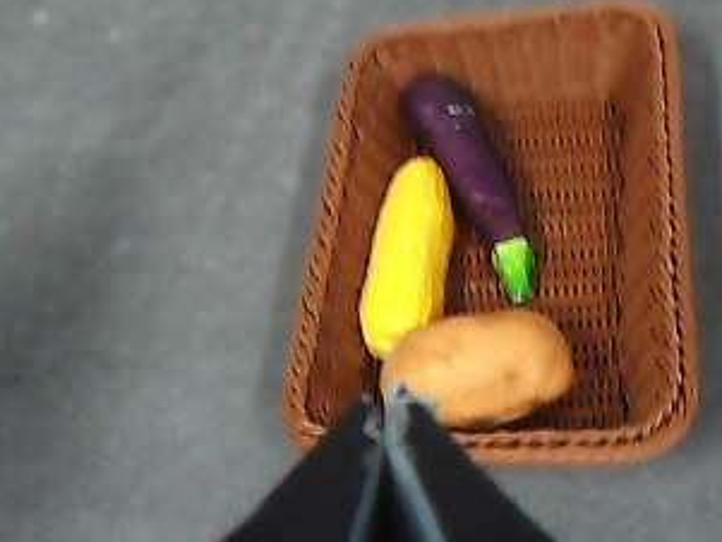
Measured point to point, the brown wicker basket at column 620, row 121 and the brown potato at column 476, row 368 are 209 mm apart.
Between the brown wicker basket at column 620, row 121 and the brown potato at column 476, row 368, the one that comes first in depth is the brown potato.
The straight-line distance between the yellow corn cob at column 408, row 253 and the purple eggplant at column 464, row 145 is 77 mm.
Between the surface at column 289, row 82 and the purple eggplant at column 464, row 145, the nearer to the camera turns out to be the purple eggplant at column 464, row 145.
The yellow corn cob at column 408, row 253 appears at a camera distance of 563 mm.
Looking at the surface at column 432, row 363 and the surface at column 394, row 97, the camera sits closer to the surface at column 432, row 363.
